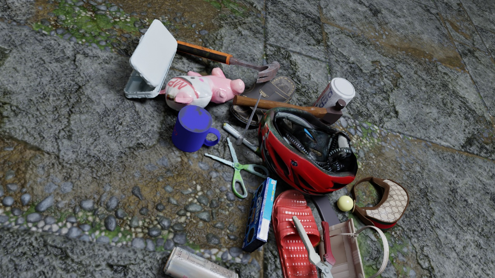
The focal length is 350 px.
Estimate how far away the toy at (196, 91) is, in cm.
91.8
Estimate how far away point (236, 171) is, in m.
0.866
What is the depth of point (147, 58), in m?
0.835
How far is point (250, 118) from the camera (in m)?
0.848
